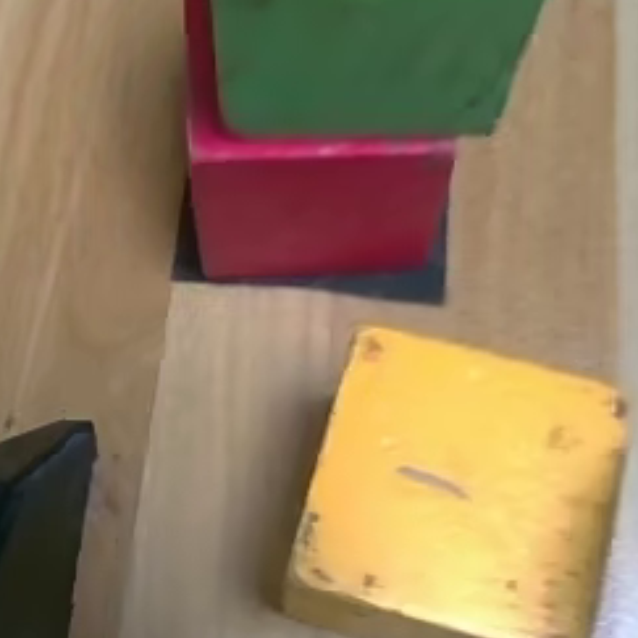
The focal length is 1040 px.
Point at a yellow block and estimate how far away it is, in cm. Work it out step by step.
Location: (455, 500)
Opposite edges: (315, 466), (610, 533)
Size in pixels = √((610 − 315)² + (533 − 466)²) = 303 px
Physical size ≈ 3.9 cm
Distance = focal length × physical size ÷ size in pixels = 1040 × 3.9 ÷ 303 = 13.4 cm
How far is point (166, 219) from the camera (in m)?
0.189
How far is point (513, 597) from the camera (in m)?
0.130
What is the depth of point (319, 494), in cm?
13.4
